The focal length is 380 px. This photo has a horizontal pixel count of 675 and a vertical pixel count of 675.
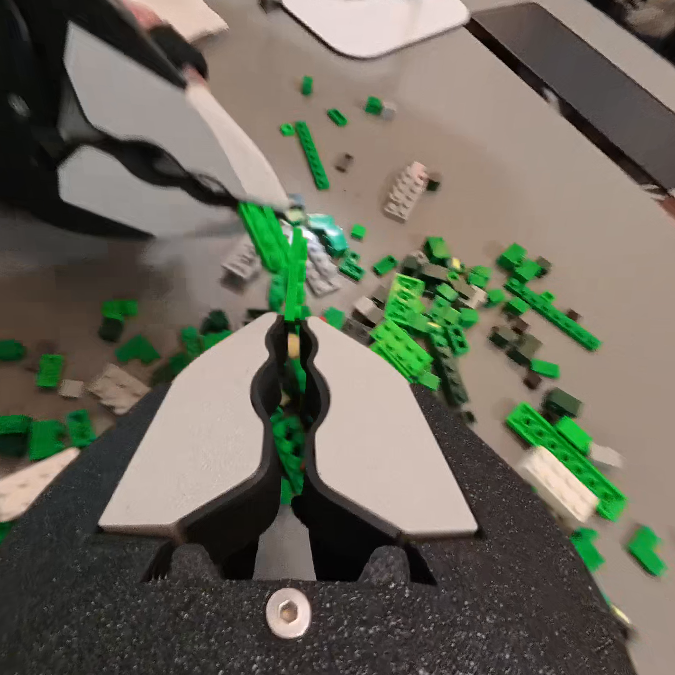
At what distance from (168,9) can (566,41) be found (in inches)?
14.77

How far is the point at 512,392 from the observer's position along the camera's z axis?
22.3 cm

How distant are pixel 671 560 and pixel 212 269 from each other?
27.4 centimetres

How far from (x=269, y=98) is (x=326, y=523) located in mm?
313

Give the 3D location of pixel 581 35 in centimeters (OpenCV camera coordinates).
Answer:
(23.7, -30.0, 42.7)

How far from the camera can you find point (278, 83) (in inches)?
11.87

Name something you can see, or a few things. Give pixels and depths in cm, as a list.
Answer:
- dark flat slab (596,91): 38.3 cm
- grey table (477,150): 31.3 cm

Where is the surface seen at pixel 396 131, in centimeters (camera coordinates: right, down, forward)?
(4.1, -15.6, 30.4)

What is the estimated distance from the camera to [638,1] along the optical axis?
1.401 metres

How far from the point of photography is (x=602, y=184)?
32.4cm

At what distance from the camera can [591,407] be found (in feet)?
0.757

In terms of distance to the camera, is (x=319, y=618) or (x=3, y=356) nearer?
(x=319, y=618)

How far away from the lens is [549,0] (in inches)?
17.77

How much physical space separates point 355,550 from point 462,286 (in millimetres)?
190

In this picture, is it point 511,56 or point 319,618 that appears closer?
point 319,618

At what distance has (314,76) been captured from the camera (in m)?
0.315

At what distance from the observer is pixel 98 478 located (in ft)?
0.213

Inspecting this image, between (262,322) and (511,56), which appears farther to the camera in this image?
(511,56)
